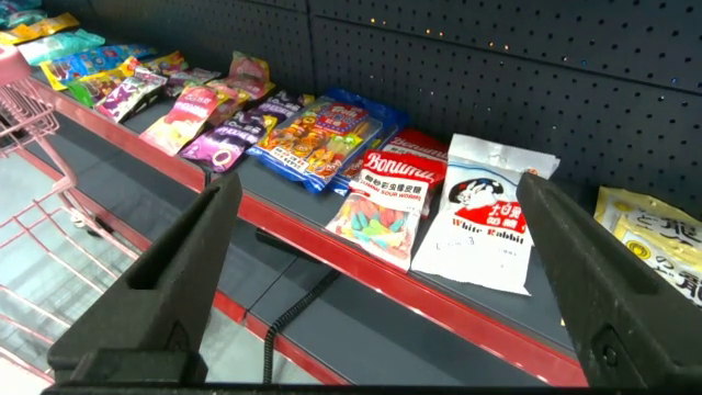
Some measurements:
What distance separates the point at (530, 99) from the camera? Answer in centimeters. Approx. 53 centimeters.
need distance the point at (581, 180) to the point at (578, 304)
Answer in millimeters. Approx. 562 millimeters.
